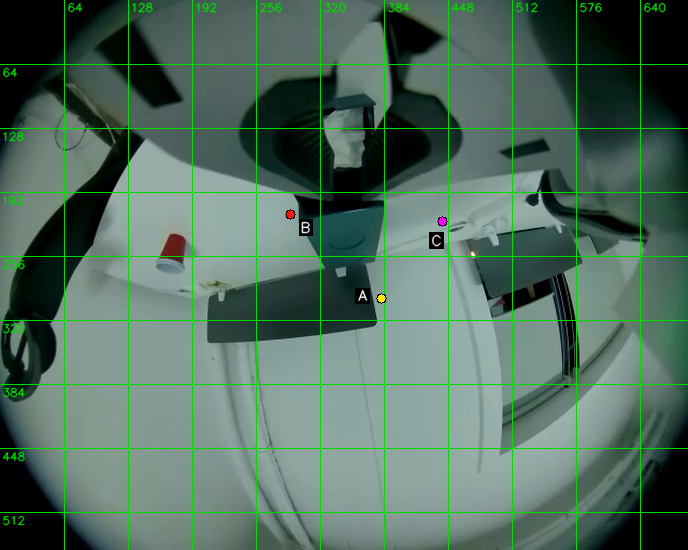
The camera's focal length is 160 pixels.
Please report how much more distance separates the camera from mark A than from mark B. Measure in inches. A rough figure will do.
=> 13 inches.
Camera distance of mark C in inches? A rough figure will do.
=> 17 inches.
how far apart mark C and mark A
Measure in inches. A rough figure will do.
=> 15 inches.
